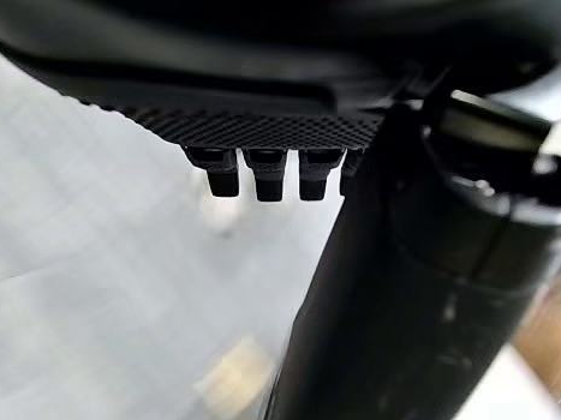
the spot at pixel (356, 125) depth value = 3.0 in.
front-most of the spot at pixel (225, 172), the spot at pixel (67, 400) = The spot at pixel (225, 172).
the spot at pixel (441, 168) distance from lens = 1.9 in.
